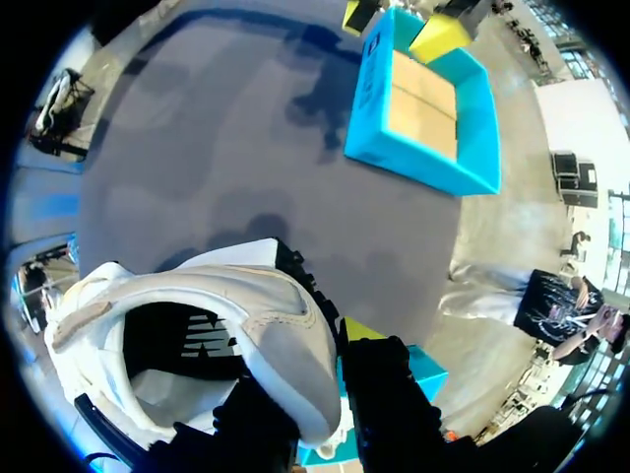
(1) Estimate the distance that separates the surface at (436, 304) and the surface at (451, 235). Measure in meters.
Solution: Roughly 0.185 m.
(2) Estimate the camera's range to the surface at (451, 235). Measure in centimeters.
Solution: Approximately 45.9 cm.
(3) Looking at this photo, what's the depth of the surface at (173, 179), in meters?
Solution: 0.286 m from the camera.
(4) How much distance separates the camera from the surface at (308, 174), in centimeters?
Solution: I'd say 35.1 cm.
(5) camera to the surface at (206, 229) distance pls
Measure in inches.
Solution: Maybe 12.5 in.
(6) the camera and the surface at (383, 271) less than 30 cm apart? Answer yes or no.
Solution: No
